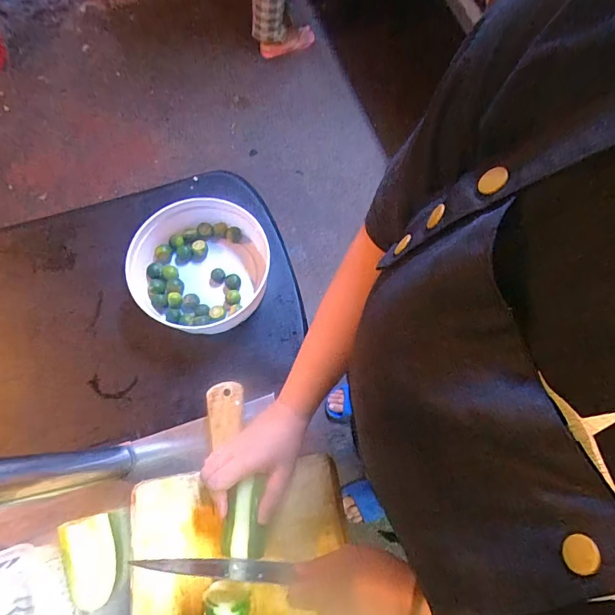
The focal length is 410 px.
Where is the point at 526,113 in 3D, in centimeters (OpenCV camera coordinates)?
(10.8, -9.6, 20.3)

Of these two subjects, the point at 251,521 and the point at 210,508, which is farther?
the point at 210,508

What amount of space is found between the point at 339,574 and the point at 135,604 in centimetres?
25.3

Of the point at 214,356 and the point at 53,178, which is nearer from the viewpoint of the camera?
the point at 214,356

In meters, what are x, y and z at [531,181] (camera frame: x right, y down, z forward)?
(0.105, -0.059, 0.193)

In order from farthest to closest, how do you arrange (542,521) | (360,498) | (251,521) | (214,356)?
(360,498) > (214,356) > (251,521) > (542,521)

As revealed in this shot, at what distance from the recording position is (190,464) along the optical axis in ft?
1.715

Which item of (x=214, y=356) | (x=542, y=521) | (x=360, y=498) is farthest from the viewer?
(x=360, y=498)

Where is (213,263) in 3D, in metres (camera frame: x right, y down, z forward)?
(-0.155, -0.073, 0.678)

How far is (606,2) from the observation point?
0.172 metres

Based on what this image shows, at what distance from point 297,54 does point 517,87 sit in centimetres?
217.2

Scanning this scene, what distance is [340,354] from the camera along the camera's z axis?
0.445m

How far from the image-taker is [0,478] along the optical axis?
298 mm

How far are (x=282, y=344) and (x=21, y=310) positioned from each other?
1.370 feet

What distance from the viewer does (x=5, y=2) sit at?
1.609m

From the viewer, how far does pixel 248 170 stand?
166.0 centimetres

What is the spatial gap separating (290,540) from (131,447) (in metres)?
0.226

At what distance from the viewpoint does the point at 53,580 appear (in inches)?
18.14

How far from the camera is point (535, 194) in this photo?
19.1 cm

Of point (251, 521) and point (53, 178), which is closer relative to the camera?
point (251, 521)

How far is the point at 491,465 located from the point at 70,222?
29.34 inches

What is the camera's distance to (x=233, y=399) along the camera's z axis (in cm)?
51.7

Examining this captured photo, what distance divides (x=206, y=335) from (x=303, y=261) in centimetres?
91.9
